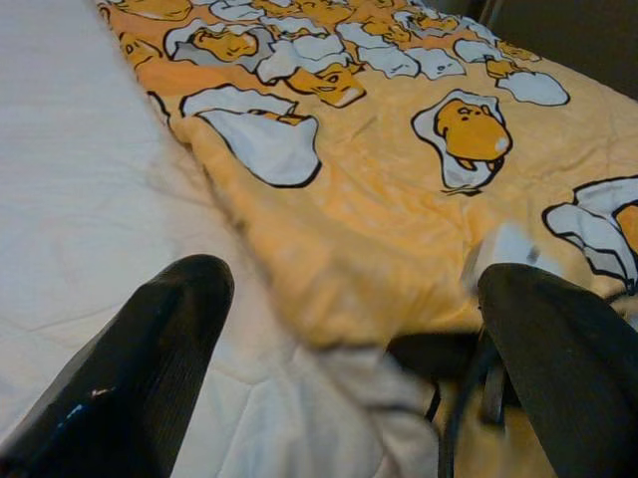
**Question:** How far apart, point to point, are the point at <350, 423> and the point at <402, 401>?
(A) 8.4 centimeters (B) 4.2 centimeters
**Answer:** (B) 4.2 centimeters

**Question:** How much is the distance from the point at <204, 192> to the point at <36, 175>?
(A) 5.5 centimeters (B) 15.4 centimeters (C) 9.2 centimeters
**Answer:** (B) 15.4 centimeters

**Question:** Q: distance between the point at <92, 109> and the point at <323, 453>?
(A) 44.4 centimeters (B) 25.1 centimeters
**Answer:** (A) 44.4 centimeters

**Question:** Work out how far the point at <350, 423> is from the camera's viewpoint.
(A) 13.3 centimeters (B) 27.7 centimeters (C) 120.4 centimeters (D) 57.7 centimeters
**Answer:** (B) 27.7 centimeters

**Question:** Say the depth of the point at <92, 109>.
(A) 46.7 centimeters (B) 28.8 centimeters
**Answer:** (A) 46.7 centimeters

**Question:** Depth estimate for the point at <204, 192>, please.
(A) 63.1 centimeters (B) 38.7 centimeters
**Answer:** (B) 38.7 centimeters

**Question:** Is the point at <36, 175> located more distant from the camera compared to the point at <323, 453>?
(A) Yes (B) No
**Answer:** (A) Yes

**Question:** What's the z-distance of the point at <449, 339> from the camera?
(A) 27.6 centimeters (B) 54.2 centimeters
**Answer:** (A) 27.6 centimeters

